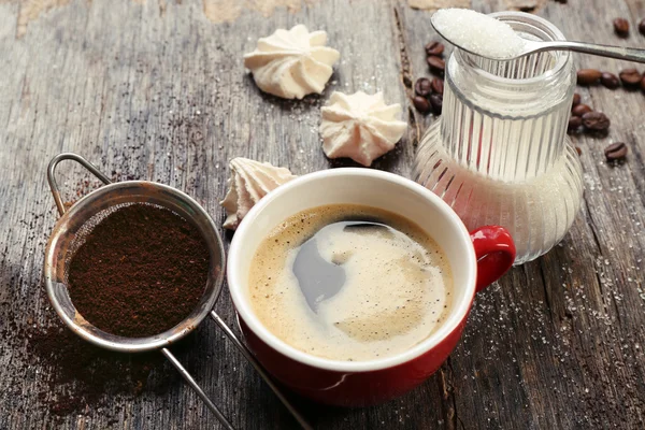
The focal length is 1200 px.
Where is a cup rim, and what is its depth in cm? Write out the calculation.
Location: (341, 363)
Edge pixels: (227, 275), (474, 275)
Size in pixels = 474 - 227 = 247 px
Real size ~ 9.0 cm
Distance = focal length * real size / size in pixels = 1200 * 9.0 / 247 = 43.7 cm
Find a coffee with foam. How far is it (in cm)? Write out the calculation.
Location: (352, 282)
Edge pixels: (251, 277), (450, 288)
Size in pixels = sqrt((450 - 251)**2 + (288 - 277)**2) = 199 px
Real size ~ 7.8 cm
Distance = focal length * real size / size in pixels = 1200 * 7.8 / 199 = 47.0 cm
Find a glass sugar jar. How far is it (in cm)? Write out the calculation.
Location: (506, 143)
Edge pixels: (504, 12), (517, 263)
Size in pixels = sqrt((517 - 504)**2 + (263 - 12)**2) = 251 px
Real size ~ 10.6 cm
Distance = focal length * real size / size in pixels = 1200 * 10.6 / 251 = 50.7 cm
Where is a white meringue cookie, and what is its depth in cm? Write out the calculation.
Location: (291, 62)
Edge pixels: (245, 67), (340, 55)
Size in pixels = sqrt((340 - 245)**2 + (67 - 55)**2) = 96 px
Real size ~ 4.8 cm
Distance = focal length * real size / size in pixels = 1200 * 4.8 / 96 = 60.0 cm
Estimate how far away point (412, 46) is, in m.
0.626
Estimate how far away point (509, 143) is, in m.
0.491
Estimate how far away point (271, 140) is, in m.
0.582
